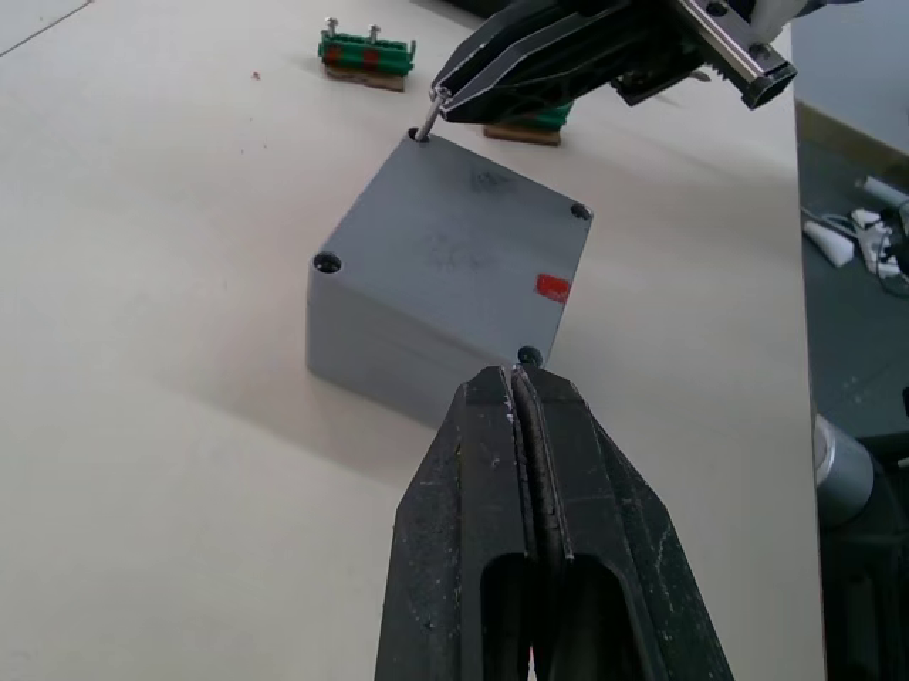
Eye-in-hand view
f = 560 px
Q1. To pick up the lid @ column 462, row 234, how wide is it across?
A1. 2.6 in

